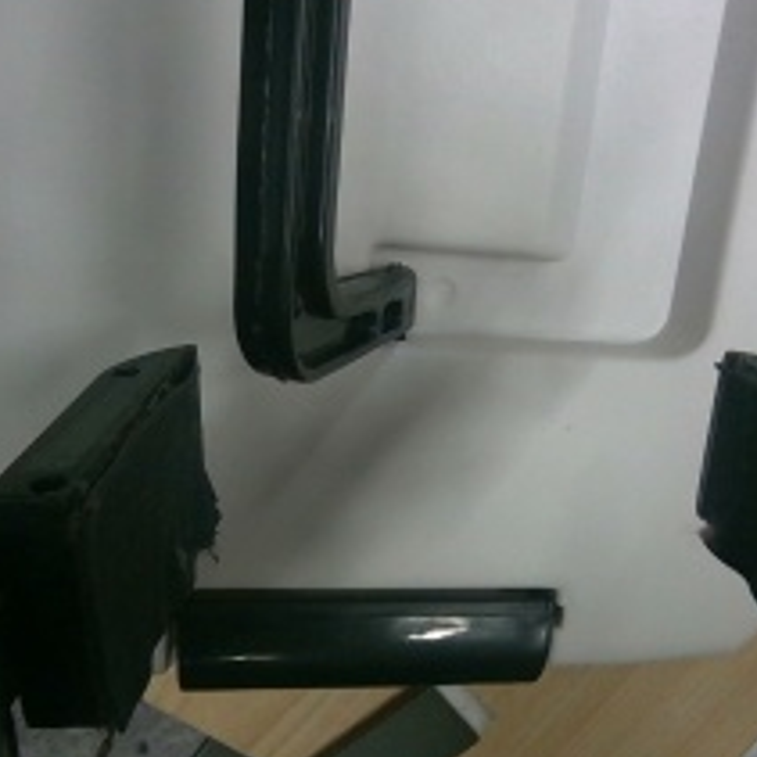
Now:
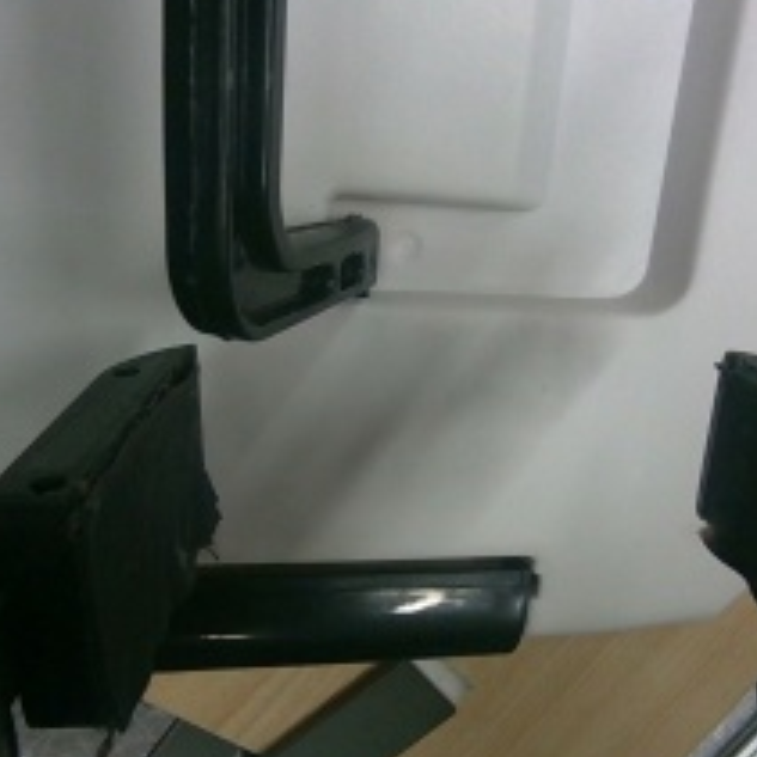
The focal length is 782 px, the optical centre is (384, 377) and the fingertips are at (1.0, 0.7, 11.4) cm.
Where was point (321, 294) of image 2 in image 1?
[365, 338]
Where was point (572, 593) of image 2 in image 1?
[593, 624]
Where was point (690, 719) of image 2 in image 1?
[713, 753]
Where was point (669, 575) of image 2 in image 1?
[688, 609]
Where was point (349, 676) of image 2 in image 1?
[376, 701]
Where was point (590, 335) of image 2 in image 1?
[616, 377]
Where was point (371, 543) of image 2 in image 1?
[400, 572]
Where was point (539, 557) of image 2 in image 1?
[563, 590]
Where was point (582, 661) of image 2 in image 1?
[604, 693]
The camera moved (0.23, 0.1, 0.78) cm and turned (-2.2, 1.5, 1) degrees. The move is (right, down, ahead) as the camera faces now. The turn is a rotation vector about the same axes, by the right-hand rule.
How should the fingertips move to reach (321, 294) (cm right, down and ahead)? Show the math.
In image 1: (365, 338)
Lens distortion: small
Without the rotation = (365, 338) rotated by (2.2, -1.5, -1) degrees = (343, 308)
Shift in x = 343 − 321 = 22 px
Pixels from centre = 343 − 384 = -41 px
Depth = (focal length × move right − pixels from centre × move ahead) / shift = (782 × 0.23 − (-41) × 0.78) / 22 = (179.86 − (-31.98)) / 22 = 211.84 / 22 = 9.6 cm
Right of the camera = (x − centre x) × depth / focal length = (321 − 384) × 9.6 / 782 = -0.8 cm
Down from the camera = (y − centre y) × depth / focal length = (294 − 377) × 9.6 / 782 = -1.0 cm
From the fingertips = (right, down, depth) − fingertips = (-0.8, -1.0, 9.6) − (1.0, 0.7, 11.4) = (-1.8, -1.7, -1.8) cm
Between the fingers? no
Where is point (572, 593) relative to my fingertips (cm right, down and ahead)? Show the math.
In image 1: (593, 624)
Lens distortion: small
Without the rotation = (593, 624) rotated by (2.2, -1.5, -1) degrees = (573, 586)
Shift in y = 586 − 593 = -7 px, too small to triangulate
Depth by eye ≈ 13.9 cm
Right of the camera = (x − centre x) × depth / focal length = (572 − 384) × 13.9 / 782 = 3.3 cm
Down from the camera = (y − centre y) × depth / focal length = (593 − 377) × 13.9 / 782 = 3.8 cm
From the fingertips = (right, down, depth) − fingertips = (3.3, 3.8, 13.9) − (1.0, 0.7, 11.4) = (2.3, 3.1, 2.5) cm
Between the fingers? no
